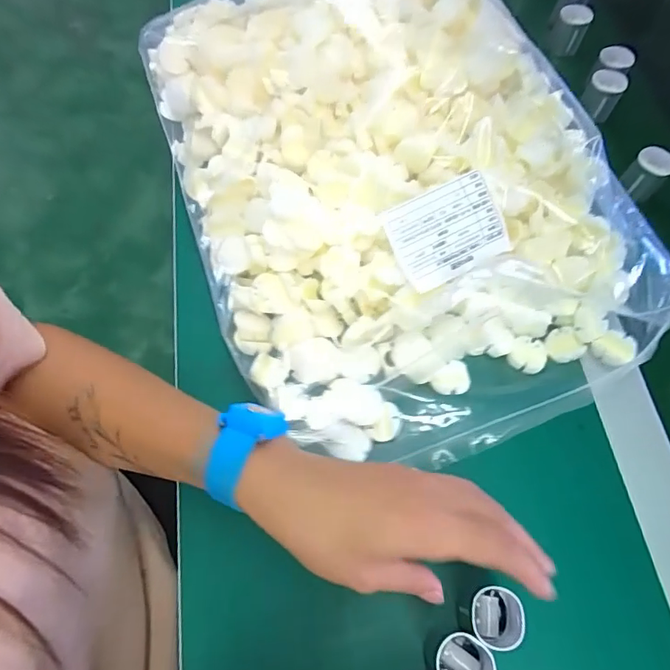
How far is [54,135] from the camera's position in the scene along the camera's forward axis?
1583 mm

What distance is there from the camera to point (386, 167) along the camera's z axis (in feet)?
1.16

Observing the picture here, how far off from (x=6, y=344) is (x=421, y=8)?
0.37m

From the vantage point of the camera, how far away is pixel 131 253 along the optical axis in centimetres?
134.5

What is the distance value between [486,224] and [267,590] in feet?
0.90

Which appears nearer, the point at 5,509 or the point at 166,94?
the point at 5,509

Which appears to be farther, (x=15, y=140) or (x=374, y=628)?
(x=15, y=140)

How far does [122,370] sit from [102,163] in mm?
1389

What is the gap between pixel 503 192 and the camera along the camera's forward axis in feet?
1.09

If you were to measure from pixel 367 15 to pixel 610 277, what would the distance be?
0.27 metres

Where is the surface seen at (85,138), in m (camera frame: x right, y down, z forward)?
(-0.771, -0.603, 1.497)

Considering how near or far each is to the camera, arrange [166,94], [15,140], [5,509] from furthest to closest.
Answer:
[15,140], [166,94], [5,509]

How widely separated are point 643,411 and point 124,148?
4.867ft

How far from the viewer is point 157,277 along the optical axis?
127.5cm

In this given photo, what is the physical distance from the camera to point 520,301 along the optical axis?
13.49 inches

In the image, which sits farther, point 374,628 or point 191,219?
point 191,219

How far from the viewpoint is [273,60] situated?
0.39 metres

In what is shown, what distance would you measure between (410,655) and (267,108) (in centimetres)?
40.6

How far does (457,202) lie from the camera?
0.32 meters

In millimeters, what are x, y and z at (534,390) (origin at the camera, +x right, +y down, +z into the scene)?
(141, 39, 341)

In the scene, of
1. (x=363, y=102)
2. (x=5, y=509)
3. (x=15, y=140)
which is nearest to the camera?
(x=5, y=509)

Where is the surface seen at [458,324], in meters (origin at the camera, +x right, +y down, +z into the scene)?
(0.087, -0.007, 0.341)

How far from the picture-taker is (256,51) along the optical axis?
0.40 metres
